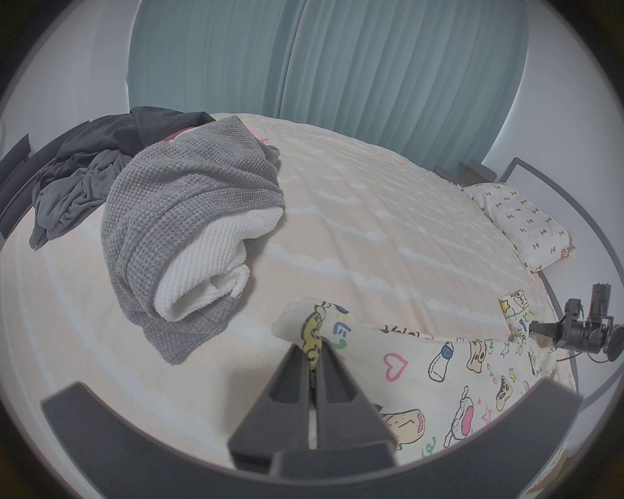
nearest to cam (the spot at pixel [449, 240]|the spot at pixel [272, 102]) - the spot at pixel [449, 240]
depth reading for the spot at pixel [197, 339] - 9.3 cm
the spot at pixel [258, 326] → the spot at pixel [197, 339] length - 4.4 cm
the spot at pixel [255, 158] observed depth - 15.0 cm
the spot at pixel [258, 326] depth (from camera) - 11.4 cm
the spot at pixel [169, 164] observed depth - 8.2 cm
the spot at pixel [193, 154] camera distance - 10.1 cm
